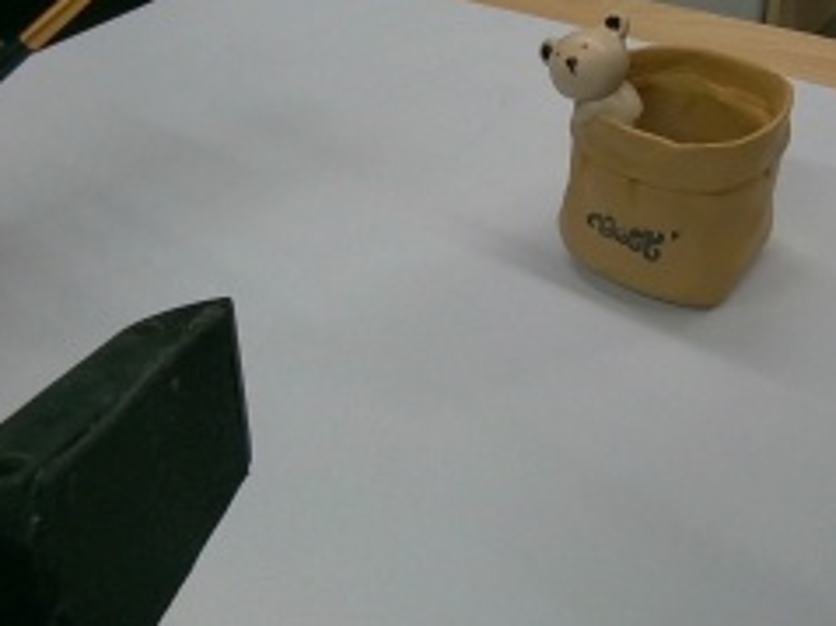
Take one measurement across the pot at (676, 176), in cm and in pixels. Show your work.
Physical size ≈ 9.5 cm
Opposite edges: (608, 279), (686, 47)
Apparent size = sqrt((686 - 608)^2 + (279 - 47)^2) = 245 px
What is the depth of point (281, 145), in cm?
42.0
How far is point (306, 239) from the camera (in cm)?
35.3
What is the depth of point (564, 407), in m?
0.267
